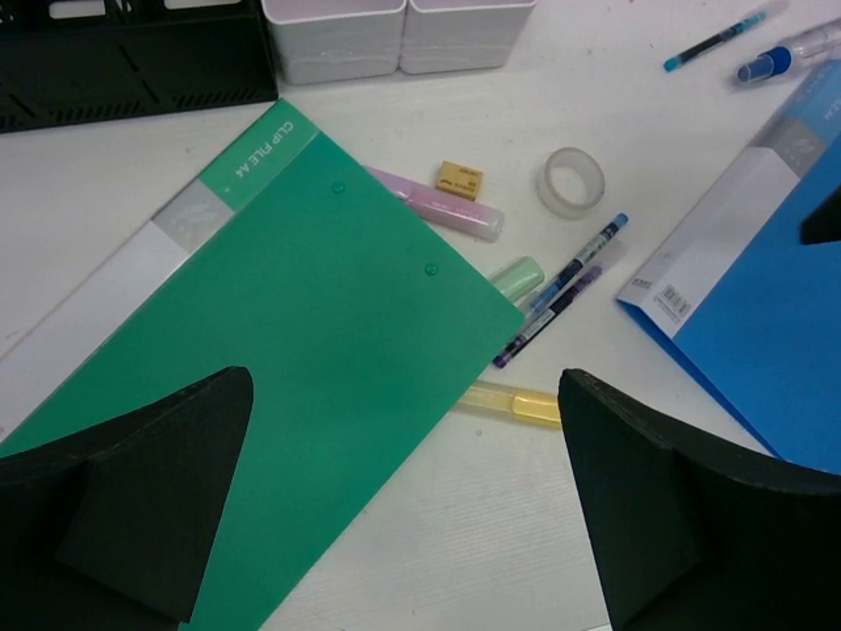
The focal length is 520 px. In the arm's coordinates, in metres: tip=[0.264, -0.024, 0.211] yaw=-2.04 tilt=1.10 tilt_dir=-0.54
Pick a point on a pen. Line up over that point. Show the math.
Pen: pixel (535, 308)
Going straight down, the gripper lands at: (378, 408)
Error right in the picture ≈ 0.115 m
Error up in the picture ≈ 0.074 m
Picture right, in the arm's axes = (cos(yaw), sin(yaw)) = (cos(-2.04), sin(-2.04)) = (-0.452, -0.892)
Picture up, in the arm's axes = (-sin(yaw), cos(yaw)) = (0.892, -0.452)
Move = error right · picture right + error up · picture up = 0.115 · (-0.452, -0.892) + 0.074 · (0.892, -0.452) = (0.014, -0.136) m
Goal = tip + move = (0.264, -0.024) + (0.014, -0.136) = (0.278, -0.160) m
Length of the move = √(0.014² + (-0.136)²) = 0.137 m
Already lined up (within 0.02 m)? 0.137 ≥ 0.02, so no
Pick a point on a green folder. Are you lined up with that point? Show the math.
Green folder: pixel (360, 322)
Going straight down, the gripper lands at: (378, 408)
Error right in the picture ≈ -0.012 m
Error up in the picture ≈ 0.058 m
Picture right, in the arm's axes = (cos(yaw), sin(yaw)) = (cos(-2.04), sin(-2.04)) = (-0.452, -0.892)
Picture up, in the arm's axes = (-sin(yaw), cos(yaw)) = (0.892, -0.452)
Move = error right · picture right + error up · picture up = -0.012 · (-0.452, -0.892) + 0.058 · (0.892, -0.452) = (0.057, -0.016) m
Goal = tip + move = (0.264, -0.024) + (0.057, -0.016) = (0.321, -0.040) m
Length of the move = √(0.057² + (-0.016)²) = 0.059 m
Lined up (within 0.02 m)? 0.059 ≥ 0.02, so no
